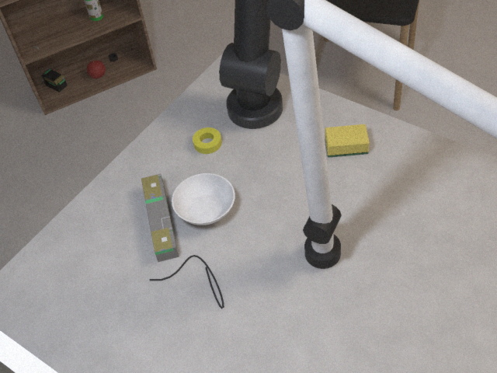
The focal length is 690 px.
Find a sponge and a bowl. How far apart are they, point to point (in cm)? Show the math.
Sponge: pixel (346, 141), depth ≈ 146.0 cm
Bowl: pixel (203, 199), depth ≈ 143.8 cm
Offset in the image plane ≈ 32.7 cm
Depth offset = 146.0 - 143.8 = 2.2 cm
Total distance = √(offset in the image plane² + depth offset²) = √(32.7² + 2.2²) = 32.8 cm
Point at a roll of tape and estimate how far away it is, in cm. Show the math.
Location: (205, 135)
Edges: (192, 140), (220, 140)
Size in the image = 220 - 192 = 28 px
True size ≈ 6.3 cm
Depth = focal length · true size / size in the image = 690 · 6.3 / 28 = 155.2 cm
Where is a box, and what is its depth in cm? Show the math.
Location: (159, 218)
Edges: (149, 219), (170, 215)
Size in the image = √((170 - 149)² + (219 - 215)²) = 21 px
True size ≈ 4.2 cm
Depth = focal length · true size / size in the image = 690 · 4.2 / 21 = 138.0 cm
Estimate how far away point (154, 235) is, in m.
1.35
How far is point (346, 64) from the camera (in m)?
3.05
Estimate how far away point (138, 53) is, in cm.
321.7
